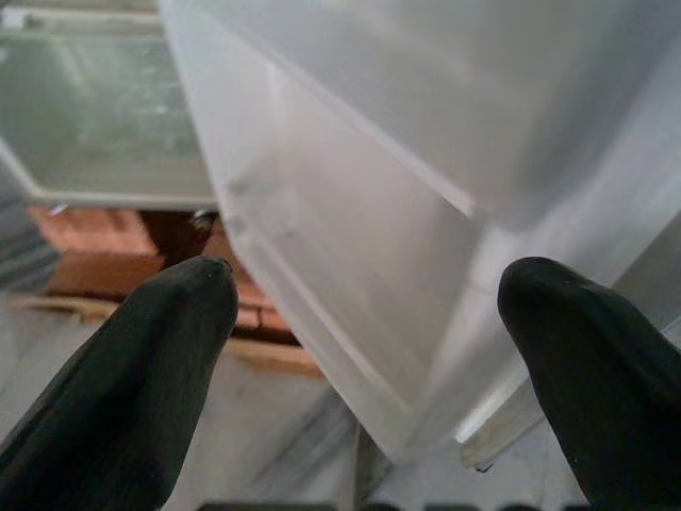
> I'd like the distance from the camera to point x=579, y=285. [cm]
Looks like 8.0 centimetres.
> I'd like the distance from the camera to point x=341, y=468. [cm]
Looks like 70.6 centimetres.
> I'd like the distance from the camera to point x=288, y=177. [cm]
Looks like 47.7 centimetres.
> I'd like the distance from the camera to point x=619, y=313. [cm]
Looks like 7.1 centimetres.
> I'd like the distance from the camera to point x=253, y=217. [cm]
Looks like 49.4 centimetres.
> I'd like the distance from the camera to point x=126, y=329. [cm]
Looks like 6.5 centimetres.
